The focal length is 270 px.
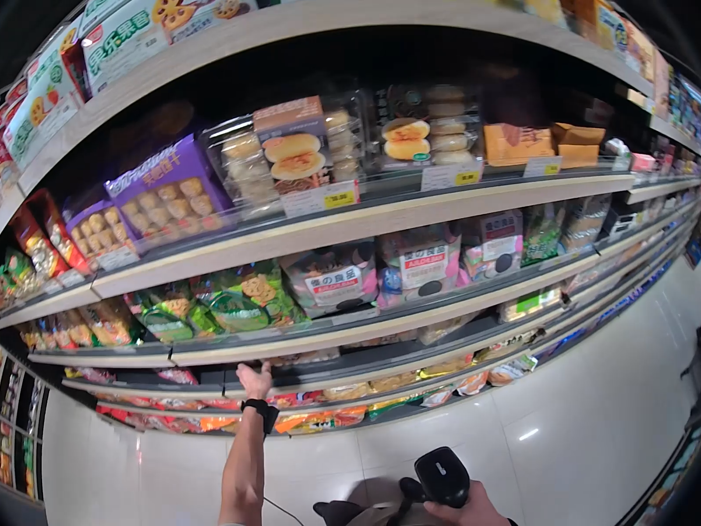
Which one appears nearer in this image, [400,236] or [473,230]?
[400,236]

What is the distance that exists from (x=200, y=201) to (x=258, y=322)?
253 mm

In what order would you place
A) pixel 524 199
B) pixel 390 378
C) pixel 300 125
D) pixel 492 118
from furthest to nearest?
pixel 390 378
pixel 524 199
pixel 492 118
pixel 300 125

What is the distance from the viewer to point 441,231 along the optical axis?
1.426ft

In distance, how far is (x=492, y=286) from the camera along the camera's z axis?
0.54 meters

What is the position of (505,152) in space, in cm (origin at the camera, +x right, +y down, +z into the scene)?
(23.7, -16.5, 33.3)

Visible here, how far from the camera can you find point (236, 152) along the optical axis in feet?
0.84

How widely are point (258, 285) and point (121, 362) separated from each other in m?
0.62

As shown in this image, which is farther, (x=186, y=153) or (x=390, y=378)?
(x=390, y=378)

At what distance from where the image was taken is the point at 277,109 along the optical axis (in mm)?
239

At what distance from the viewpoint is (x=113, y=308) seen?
0.48 m

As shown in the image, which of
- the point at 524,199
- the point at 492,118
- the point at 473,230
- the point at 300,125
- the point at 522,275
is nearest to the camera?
the point at 300,125

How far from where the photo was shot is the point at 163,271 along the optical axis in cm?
33.3

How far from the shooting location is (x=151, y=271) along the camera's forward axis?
0.33m

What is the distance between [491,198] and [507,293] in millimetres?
294

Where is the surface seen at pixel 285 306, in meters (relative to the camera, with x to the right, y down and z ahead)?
(-0.114, 0.076, 0.463)

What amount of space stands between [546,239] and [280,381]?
103.0cm

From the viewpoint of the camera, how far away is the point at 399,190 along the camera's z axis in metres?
0.34

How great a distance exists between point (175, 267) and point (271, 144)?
22.9 cm

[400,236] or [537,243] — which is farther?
[537,243]

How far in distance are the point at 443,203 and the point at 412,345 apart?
541 millimetres

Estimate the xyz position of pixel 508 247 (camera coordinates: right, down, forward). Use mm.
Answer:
(324, -32, 483)

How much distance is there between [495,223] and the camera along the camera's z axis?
463 mm
